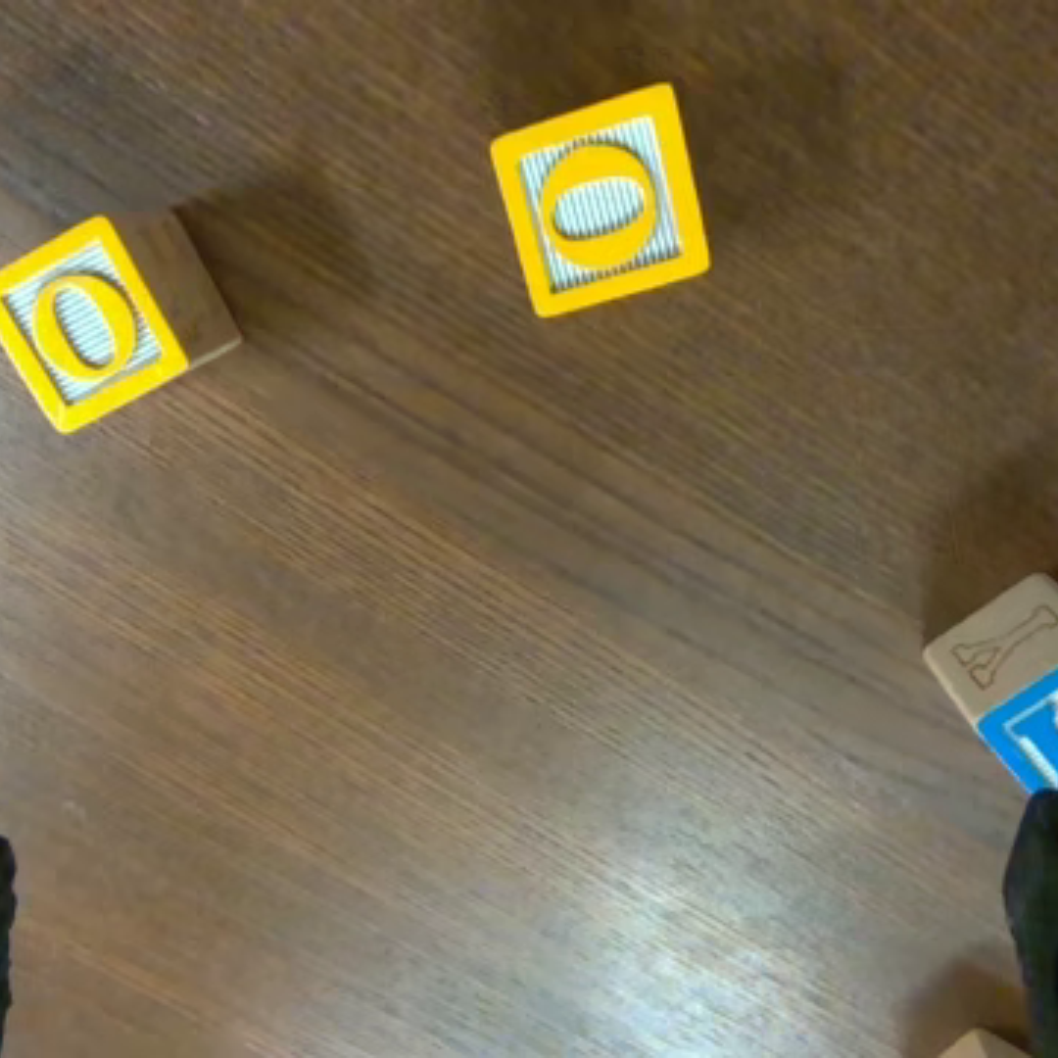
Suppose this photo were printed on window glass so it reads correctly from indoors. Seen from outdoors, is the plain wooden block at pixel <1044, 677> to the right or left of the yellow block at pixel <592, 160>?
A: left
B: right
A: left

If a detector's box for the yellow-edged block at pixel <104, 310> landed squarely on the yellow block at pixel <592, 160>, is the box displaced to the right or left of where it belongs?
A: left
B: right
B: right

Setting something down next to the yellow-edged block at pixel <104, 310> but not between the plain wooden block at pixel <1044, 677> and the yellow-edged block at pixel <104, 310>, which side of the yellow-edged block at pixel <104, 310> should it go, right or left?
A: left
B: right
A: left

